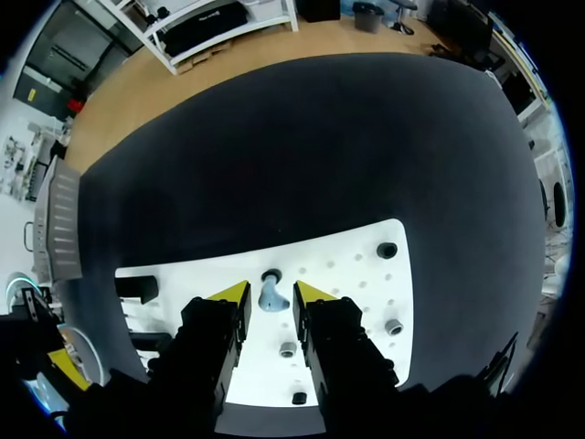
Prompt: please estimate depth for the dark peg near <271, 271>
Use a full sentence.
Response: The dark peg near <271, 271> appears at a camera distance of 5.2 in.

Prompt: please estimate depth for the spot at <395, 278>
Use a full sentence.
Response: The spot at <395, 278> appears at a camera distance of 4.6 in.

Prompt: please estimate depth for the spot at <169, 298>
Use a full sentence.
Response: The spot at <169, 298> appears at a camera distance of 5.8 in.

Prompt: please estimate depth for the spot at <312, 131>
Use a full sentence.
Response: The spot at <312, 131> appears at a camera distance of 5.8 in.

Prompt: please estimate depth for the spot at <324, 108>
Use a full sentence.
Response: The spot at <324, 108> appears at a camera distance of 5.8 in.

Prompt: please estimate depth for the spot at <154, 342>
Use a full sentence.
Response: The spot at <154, 342> appears at a camera distance of 5.0 in.

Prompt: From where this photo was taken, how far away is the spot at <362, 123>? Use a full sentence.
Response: The estimated depth of the spot at <362, 123> from the camera is 5.5 in.

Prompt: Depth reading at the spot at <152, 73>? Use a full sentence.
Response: In this image, the depth of the spot at <152, 73> is roughly 53.8 in.

